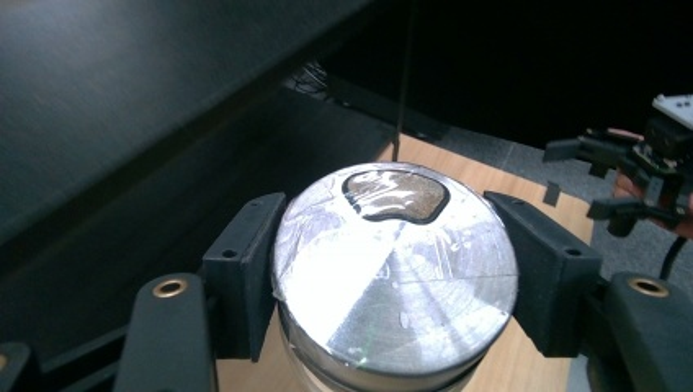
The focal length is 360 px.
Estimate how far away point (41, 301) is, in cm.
32.8
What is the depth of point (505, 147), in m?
1.471
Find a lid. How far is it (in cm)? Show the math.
Location: (393, 278)
Edges: (272, 276), (517, 276)
Span in the image = 517 − 272 = 245 px
True span ≈ 5.2 cm
Distance from the camera = focal length × true span ÷ span in the image = 360 × 5.2 ÷ 245 = 7.6 cm
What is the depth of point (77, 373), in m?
0.061
